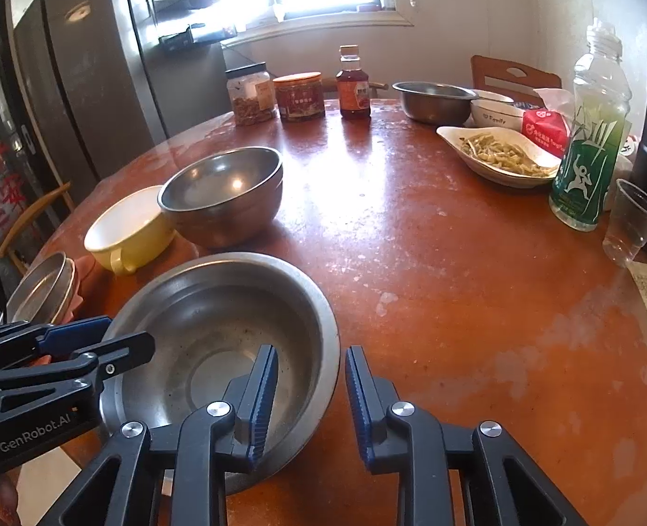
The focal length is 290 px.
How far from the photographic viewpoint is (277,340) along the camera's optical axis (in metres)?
0.166

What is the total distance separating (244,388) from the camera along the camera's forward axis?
90 millimetres

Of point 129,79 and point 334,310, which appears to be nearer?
point 334,310

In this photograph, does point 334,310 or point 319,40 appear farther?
point 319,40

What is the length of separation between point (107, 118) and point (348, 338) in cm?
122.8

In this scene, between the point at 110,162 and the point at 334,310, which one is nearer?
the point at 334,310

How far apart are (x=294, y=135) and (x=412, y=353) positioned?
43.4cm

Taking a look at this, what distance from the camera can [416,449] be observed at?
0.060m

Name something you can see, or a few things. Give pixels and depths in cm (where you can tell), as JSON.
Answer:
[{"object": "yellow handled bowl", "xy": [128, 228]}, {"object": "deep steel bowl", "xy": [225, 193]}, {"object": "wide steel basin", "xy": [219, 347], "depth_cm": 17.4}, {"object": "round brown table", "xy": [437, 261], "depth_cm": 22.0}]

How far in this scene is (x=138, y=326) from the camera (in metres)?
0.157

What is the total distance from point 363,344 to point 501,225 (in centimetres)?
18.6

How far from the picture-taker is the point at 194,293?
7.07 inches

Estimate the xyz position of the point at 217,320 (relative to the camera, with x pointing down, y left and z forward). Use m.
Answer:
(0.037, 0.070, 0.180)

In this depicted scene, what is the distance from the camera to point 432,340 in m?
0.170

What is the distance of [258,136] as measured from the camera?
50.9 cm

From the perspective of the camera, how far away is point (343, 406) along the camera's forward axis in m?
0.147

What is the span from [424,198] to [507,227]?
0.092 m

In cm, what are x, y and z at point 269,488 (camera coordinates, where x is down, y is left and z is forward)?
(11.5, 2.7, 11.5)
